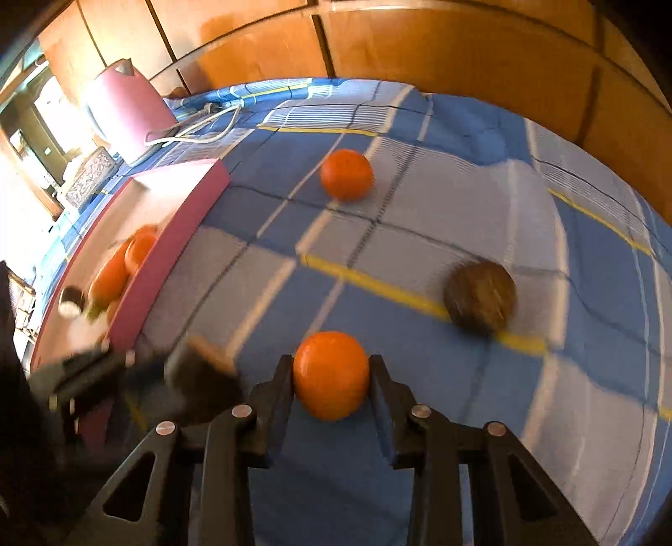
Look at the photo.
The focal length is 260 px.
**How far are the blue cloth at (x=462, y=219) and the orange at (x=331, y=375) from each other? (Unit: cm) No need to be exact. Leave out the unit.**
14

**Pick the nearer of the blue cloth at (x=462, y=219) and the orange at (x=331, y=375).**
orange

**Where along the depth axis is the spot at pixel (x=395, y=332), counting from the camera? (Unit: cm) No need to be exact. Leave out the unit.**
13

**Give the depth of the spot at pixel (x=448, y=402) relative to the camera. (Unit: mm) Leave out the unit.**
111

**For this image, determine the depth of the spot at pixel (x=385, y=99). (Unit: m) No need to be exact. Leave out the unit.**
0.23

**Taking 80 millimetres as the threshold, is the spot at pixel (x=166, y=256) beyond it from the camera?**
yep

